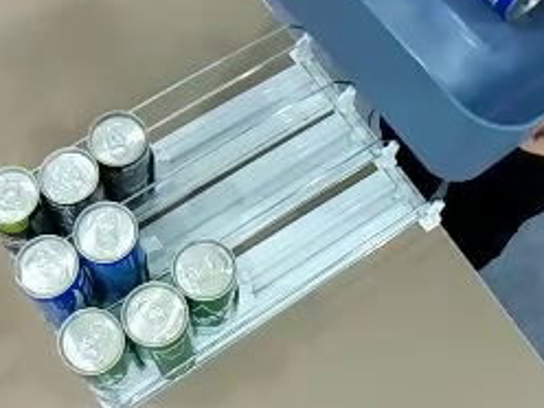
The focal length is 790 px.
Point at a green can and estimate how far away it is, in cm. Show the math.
Position in the image: (154, 310)
Edges: (140, 346), (187, 303)
Span in the image = √((187 − 140)² + (346 − 303)²) = 64 px
Real span ≈ 4.9 cm
Distance from the camera = focal length × real span / span in the image = 790 × 4.9 / 64 = 60.5 cm
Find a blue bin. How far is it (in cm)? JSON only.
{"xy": [485, 88], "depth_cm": 60.1}
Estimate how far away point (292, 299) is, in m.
0.756
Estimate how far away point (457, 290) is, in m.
0.783
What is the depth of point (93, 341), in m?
0.580
